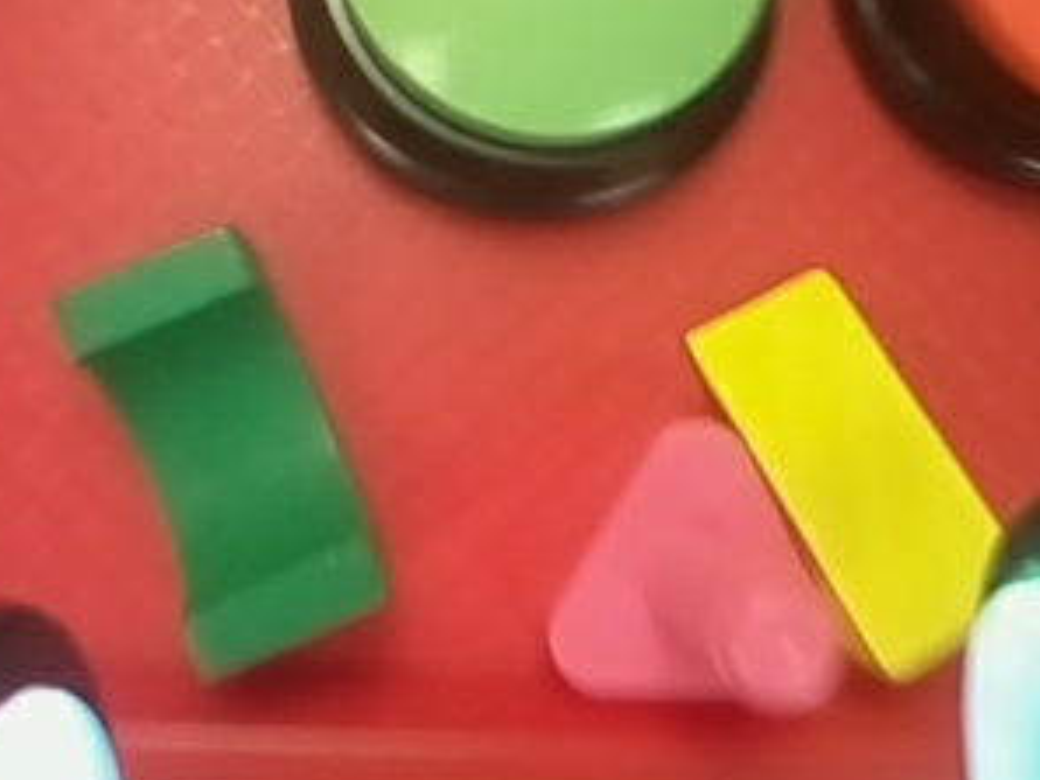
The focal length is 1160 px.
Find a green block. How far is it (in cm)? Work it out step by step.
Position in the image: (180, 334)
Endpoints: (148, 261), (302, 640)
Apparent size = sqrt((302 - 148)^2 + (640 - 261)^2) = 409 px
Real size ≈ 5.9 cm
Depth = focal length * real size / apparent size = 1160 * 5.9 / 409 = 16.7 cm
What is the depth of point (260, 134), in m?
0.20
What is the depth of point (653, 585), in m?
0.18
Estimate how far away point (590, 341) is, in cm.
20.1
